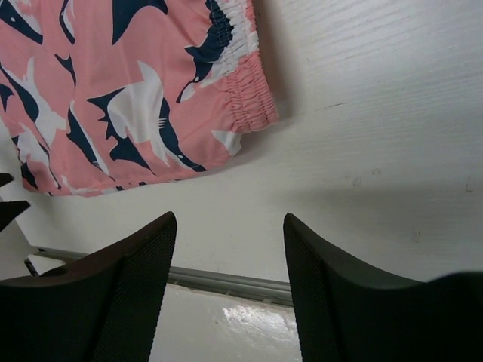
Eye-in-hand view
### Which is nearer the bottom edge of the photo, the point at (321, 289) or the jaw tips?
The point at (321, 289)

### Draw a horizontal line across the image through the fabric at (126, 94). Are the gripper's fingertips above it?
No

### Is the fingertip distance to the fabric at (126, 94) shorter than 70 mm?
No

